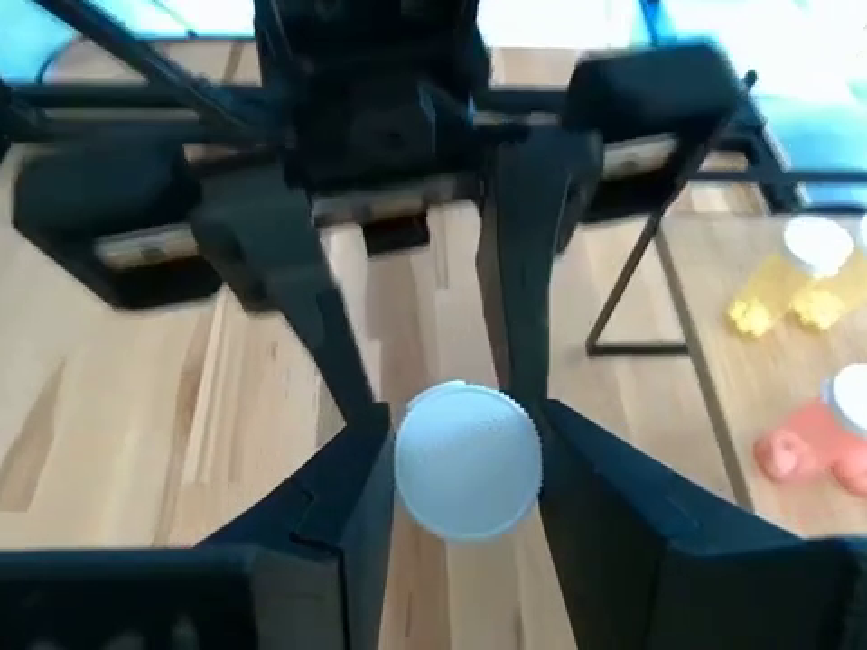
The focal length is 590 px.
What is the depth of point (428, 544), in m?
0.372
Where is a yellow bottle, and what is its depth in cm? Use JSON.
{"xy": [811, 253], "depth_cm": 24.5}
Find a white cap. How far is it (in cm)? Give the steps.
Position in the image: (466, 454)
Endpoints: (467, 383), (467, 540)
Span in the image = 540 − 383 = 157 px
Physical span ≈ 2.6 cm
Depth = focal length × physical span / span in the image = 590 × 2.6 / 157 = 9.8 cm
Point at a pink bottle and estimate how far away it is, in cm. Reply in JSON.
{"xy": [864, 408], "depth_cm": 20.2}
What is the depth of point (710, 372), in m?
0.278
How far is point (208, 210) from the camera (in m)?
0.150
